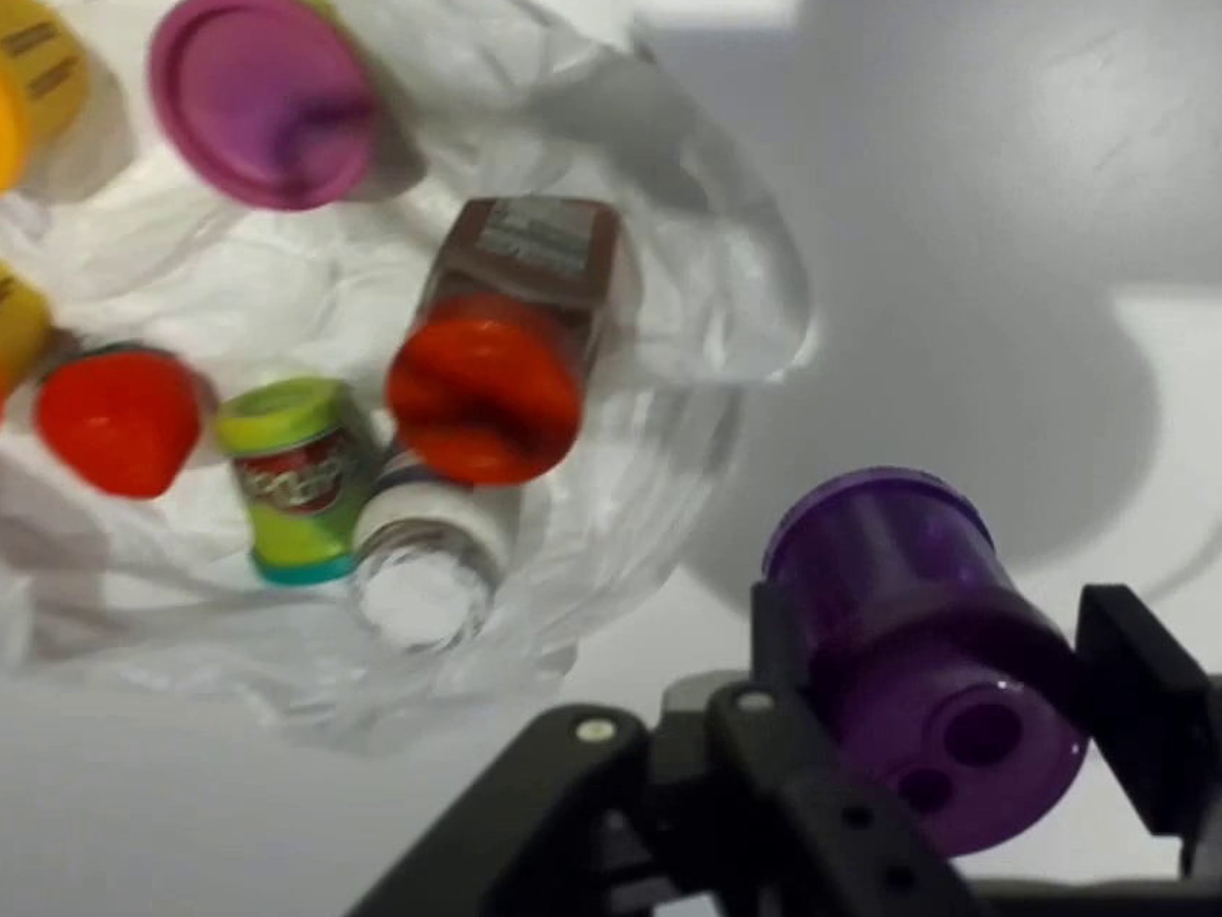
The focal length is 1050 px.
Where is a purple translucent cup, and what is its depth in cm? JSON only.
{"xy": [887, 557], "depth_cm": 16.5}
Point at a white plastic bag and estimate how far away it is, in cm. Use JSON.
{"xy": [636, 127], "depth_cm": 26.8}
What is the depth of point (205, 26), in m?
0.240
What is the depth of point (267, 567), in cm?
34.0
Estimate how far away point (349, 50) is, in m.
0.244
